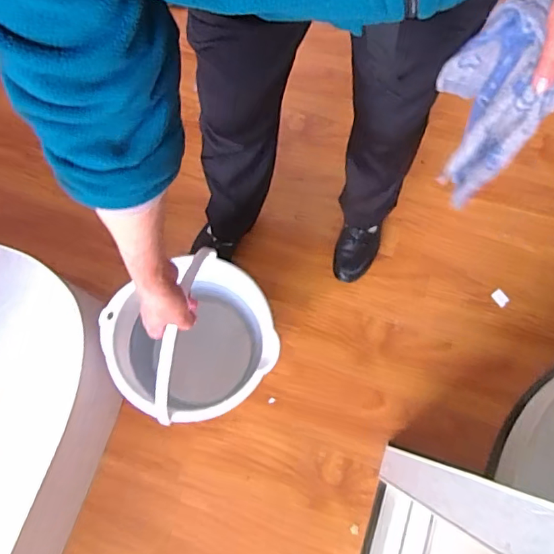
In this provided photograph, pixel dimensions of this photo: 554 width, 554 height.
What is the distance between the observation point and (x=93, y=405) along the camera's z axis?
2.805 feet

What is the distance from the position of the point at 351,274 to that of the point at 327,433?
0.34m

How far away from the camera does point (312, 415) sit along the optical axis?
1028 millimetres

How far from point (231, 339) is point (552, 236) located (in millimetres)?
803

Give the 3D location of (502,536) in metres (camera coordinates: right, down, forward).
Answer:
(0.219, 0.252, 0.480)

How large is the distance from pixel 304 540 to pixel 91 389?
20.16 inches

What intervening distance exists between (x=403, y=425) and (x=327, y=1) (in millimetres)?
924

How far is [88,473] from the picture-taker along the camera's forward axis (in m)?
0.95

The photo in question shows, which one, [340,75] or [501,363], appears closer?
[501,363]

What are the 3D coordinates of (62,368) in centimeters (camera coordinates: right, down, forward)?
(-35.2, 15.0, 80.0)

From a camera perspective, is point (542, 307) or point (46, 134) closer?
point (46, 134)

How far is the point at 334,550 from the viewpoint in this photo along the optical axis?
0.96m

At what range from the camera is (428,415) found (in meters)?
1.02

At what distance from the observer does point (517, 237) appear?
1.14m

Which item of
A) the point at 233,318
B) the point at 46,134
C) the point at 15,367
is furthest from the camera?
the point at 233,318

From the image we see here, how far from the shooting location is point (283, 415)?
1.02m

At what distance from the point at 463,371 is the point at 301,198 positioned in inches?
20.58

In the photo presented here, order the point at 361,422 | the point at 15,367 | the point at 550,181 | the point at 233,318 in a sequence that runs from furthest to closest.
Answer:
the point at 550,181 > the point at 361,422 > the point at 233,318 > the point at 15,367

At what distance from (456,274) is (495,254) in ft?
0.35

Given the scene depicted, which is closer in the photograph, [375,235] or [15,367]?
[15,367]

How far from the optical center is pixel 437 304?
110.9 centimetres

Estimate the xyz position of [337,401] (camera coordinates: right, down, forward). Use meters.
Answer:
(0.128, 0.262, 1.031)

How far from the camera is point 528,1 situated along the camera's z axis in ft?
1.47
